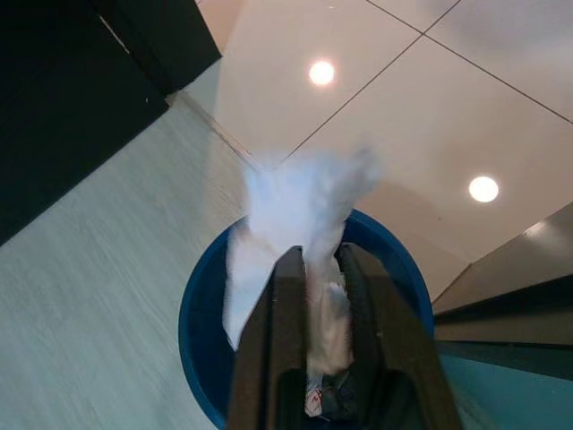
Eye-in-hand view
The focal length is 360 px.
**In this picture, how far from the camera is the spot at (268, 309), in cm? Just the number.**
7.9

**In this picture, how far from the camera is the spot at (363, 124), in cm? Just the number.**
77.0

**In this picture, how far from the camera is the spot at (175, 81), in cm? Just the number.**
86.6

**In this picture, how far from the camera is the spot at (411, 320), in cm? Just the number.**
7.5

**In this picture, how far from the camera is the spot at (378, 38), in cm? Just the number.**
82.2

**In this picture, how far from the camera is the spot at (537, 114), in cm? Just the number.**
70.5

